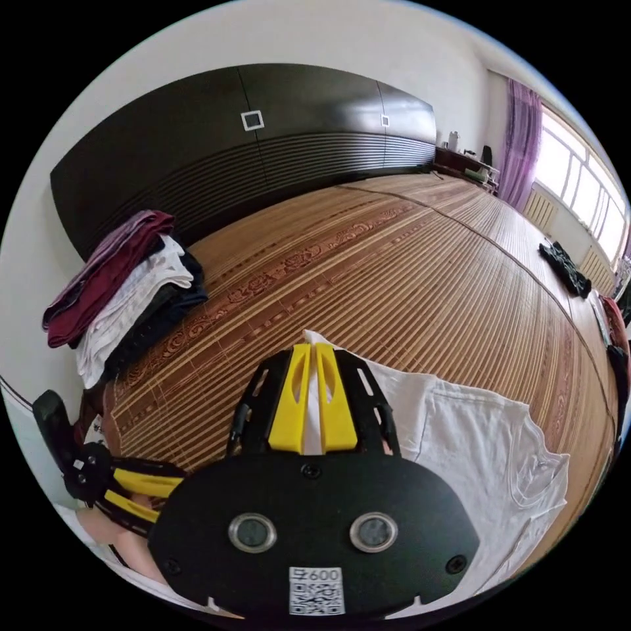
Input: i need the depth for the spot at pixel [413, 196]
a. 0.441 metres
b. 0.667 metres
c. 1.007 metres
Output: b
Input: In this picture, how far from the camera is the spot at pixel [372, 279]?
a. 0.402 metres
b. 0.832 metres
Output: a
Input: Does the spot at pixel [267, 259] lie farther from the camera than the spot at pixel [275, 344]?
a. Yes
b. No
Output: a
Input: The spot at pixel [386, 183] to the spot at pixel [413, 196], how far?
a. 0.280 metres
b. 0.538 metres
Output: a
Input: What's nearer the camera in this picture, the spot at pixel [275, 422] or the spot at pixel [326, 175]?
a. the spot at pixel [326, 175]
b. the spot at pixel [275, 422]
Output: b
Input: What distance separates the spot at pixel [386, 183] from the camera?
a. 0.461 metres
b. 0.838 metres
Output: b
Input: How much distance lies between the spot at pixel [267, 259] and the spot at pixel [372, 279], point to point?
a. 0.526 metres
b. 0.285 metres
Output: b
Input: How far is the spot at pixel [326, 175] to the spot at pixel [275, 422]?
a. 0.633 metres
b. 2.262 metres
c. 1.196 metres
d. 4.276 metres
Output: c
